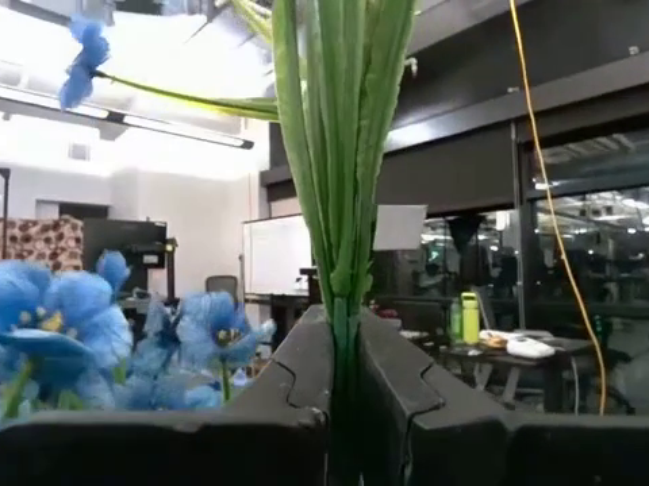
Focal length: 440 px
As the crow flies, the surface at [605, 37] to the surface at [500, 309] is 1.9m.
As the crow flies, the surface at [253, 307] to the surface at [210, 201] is 1.2m.
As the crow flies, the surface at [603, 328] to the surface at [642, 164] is 1.1m.
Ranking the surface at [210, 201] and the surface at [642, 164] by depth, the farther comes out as the surface at [210, 201].
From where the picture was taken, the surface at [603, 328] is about 3.0m away.
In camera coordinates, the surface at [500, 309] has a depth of 3.3m.
